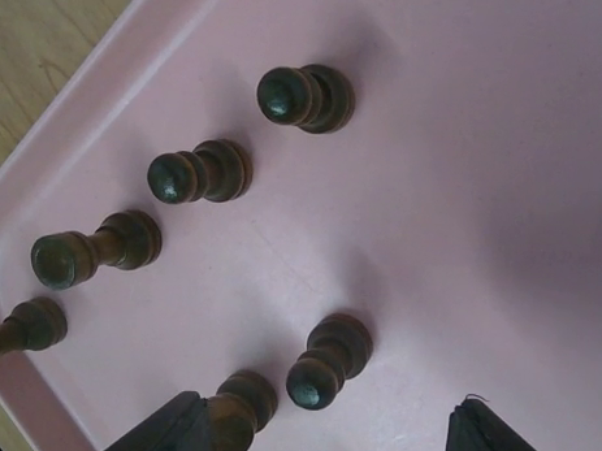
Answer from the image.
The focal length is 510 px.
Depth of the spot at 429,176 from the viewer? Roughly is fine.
0.12 m from the camera.
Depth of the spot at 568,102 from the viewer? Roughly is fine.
0.10 m from the camera.
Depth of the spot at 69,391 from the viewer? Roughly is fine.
0.17 m from the camera.
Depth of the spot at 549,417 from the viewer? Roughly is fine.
0.11 m from the camera.
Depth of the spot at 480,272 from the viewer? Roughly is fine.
0.12 m from the camera.
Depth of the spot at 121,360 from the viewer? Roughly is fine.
0.16 m from the camera.
